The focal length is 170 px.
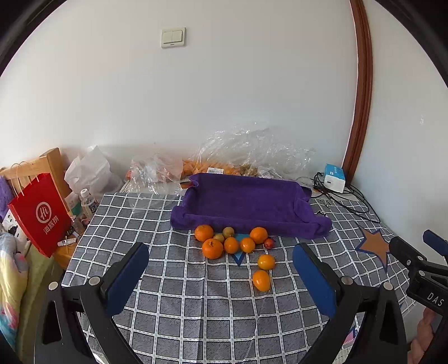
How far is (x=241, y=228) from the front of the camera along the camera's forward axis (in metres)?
0.383

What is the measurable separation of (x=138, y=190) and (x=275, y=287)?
1.437ft

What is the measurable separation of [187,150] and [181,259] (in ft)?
1.471

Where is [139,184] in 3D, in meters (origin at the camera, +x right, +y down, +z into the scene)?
(-0.246, -0.031, 0.480)

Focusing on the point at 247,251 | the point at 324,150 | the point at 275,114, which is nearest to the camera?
the point at 247,251

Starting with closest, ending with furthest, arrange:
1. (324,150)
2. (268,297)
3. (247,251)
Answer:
(268,297), (247,251), (324,150)

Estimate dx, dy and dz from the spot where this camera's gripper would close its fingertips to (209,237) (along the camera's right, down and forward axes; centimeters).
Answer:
(-2.5, 5.6, 22.7)

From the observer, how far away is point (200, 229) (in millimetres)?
362

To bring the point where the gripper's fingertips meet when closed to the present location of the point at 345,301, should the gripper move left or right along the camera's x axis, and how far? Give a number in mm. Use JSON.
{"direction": "right", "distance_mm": 54}

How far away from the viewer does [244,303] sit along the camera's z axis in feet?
0.827

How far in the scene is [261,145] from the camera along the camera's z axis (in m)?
0.607

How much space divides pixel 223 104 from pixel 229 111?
0.113 ft

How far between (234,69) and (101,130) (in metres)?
0.596

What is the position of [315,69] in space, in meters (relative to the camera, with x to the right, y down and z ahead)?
(0.373, -0.493, 0.467)

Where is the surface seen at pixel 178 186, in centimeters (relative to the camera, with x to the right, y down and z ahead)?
(-11.7, -2.3, 47.0)

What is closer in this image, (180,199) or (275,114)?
(180,199)

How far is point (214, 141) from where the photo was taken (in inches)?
23.14

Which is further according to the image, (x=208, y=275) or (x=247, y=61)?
(x=247, y=61)

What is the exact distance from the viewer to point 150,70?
1.539 feet

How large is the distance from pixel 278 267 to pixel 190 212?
0.234 meters

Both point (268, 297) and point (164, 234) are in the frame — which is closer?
point (268, 297)

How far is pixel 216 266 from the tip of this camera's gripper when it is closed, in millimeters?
213

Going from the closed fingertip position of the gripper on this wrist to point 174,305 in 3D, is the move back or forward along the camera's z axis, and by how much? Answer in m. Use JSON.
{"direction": "forward", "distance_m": 0.109}

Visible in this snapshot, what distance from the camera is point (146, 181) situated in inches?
19.30

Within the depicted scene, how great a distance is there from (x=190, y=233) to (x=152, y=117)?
1.512ft

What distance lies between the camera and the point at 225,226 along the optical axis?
1.257ft

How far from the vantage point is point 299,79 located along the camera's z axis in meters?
0.500
